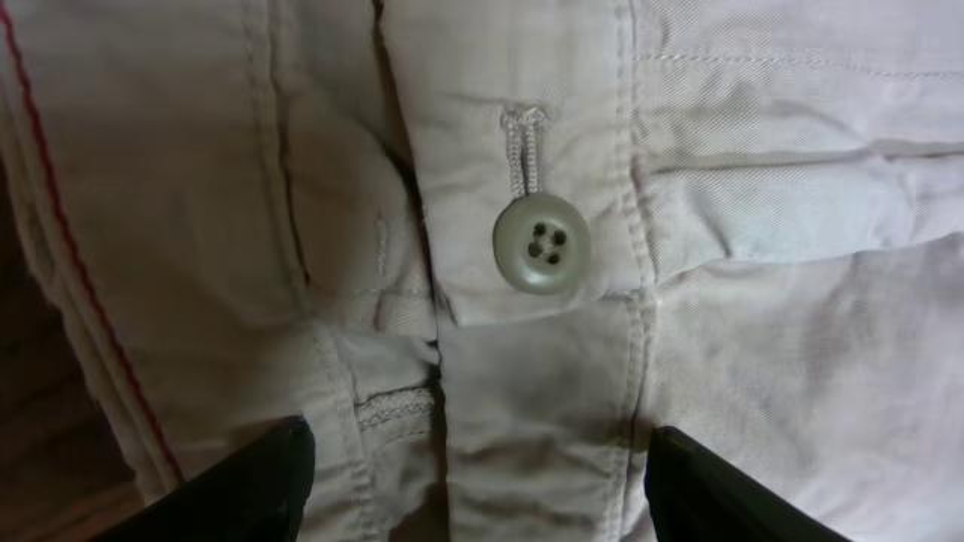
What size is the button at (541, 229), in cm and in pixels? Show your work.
Actual size ≈ 1.7 cm
Opposite edges: (541, 193), (541, 294)
Apparent size = 294 − 193 = 101 px
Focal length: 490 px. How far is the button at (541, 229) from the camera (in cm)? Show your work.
Depth = focal length × actual size ÷ apparent size = 490 × 1.7 ÷ 101 = 8.2 cm
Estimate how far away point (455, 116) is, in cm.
7.9
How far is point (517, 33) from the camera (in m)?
0.08
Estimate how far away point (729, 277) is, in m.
0.10
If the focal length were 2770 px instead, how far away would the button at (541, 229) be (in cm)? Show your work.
Depth = focal length × actual size ÷ apparent size = 2770 × 1.7 ÷ 101 = 46.6 cm
